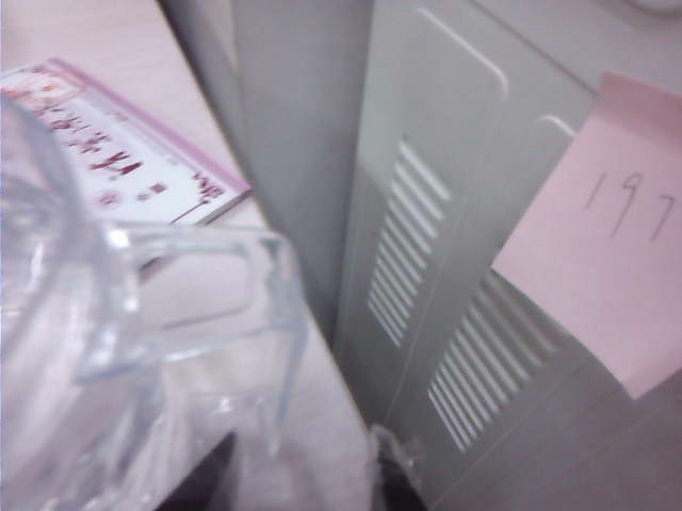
Q: How far away along the pointing direction is the plastic mug seen at (129,352) from the gripper fingertips? Tell me briefly.
A: Close to 5.5 cm.
Q: To get my fingers lined up with the plastic mug seen at (129,352), which way and how far do I move sideways? Tell me briefly.
A: Just about 6.2 cm left.
